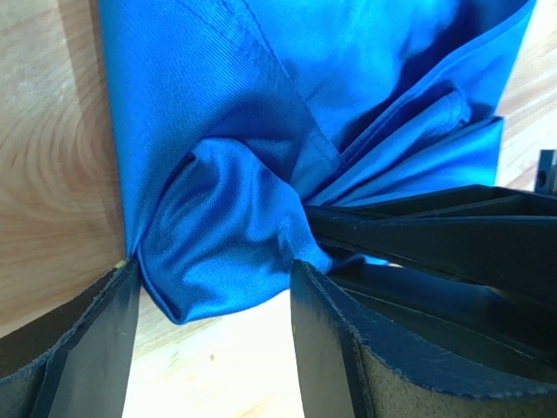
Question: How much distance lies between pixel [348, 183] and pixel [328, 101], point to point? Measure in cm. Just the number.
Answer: 3.3

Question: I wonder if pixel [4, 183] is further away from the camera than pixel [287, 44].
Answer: no

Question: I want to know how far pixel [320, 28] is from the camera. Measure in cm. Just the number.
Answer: 18.7

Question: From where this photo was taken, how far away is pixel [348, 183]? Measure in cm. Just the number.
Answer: 19.8

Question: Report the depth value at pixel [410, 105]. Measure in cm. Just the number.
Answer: 22.1

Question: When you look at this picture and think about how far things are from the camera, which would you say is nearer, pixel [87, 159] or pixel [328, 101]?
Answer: pixel [87, 159]

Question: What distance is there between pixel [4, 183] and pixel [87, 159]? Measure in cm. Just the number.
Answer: 2.3

